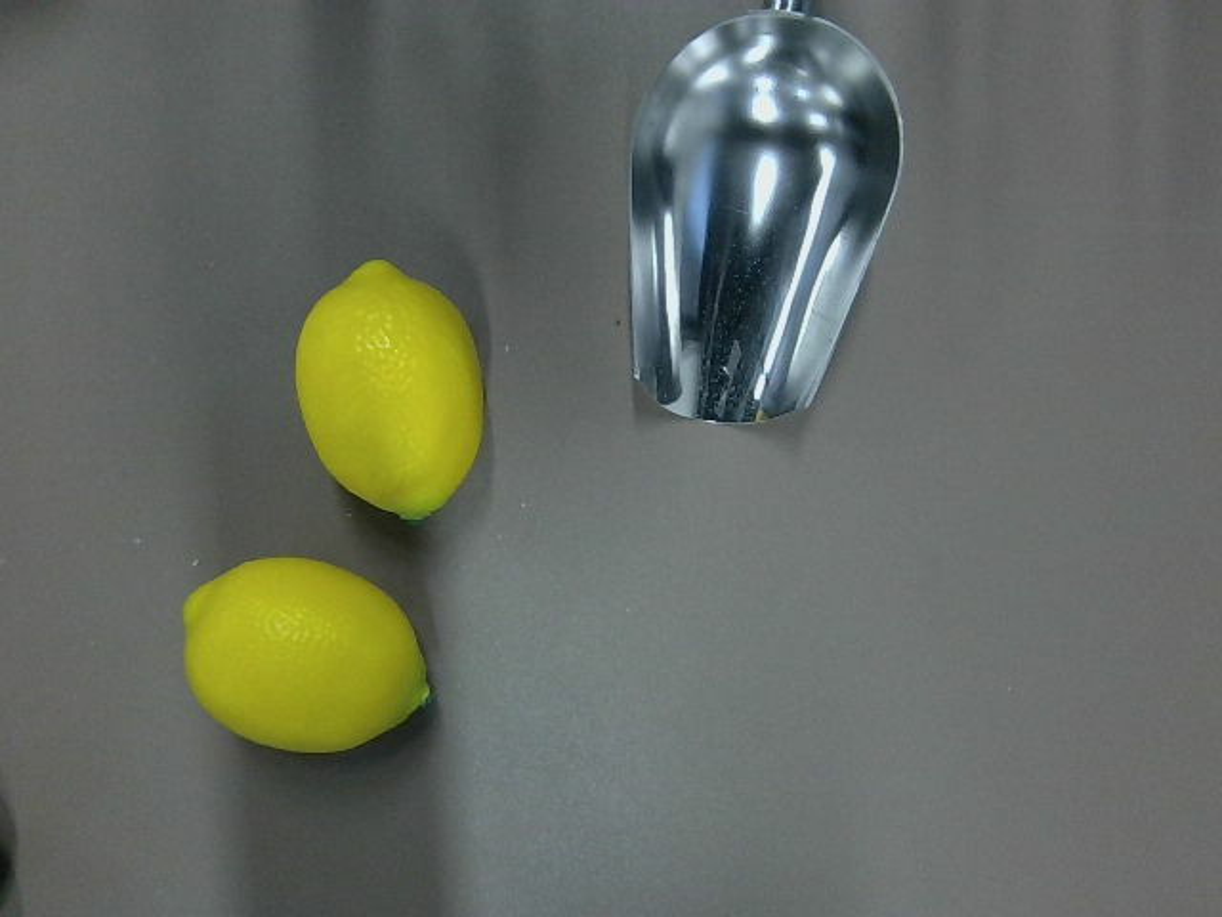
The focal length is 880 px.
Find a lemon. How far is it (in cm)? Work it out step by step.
Position in the image: (302, 654)
Edge pixels: (186, 655), (421, 655)
Apparent size = 421 - 186 = 235 px
Real size ≈ 8.2 cm
Depth = focal length × real size / apparent size = 880 × 8.2 / 235 = 30.7 cm
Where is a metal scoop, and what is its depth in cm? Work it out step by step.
Position in the image: (770, 134)
Edge pixels: (633, 207), (885, 214)
Apparent size = √((885 - 633)² + (214 - 207)²) = 252 px
Real size ≈ 9.3 cm
Depth = focal length × real size / apparent size = 880 × 9.3 / 252 = 32.5 cm
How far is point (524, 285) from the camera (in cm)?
35.9
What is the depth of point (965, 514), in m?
0.372
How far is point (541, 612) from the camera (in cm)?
37.0
